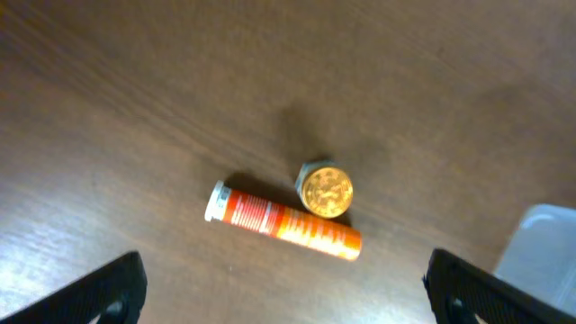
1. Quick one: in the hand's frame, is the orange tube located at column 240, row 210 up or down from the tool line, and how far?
Down 7.1 cm
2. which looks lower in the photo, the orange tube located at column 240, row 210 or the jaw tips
The jaw tips
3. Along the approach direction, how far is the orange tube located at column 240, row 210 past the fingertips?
13.1 cm
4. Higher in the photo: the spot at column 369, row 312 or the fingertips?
The fingertips
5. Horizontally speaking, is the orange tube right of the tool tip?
Nope
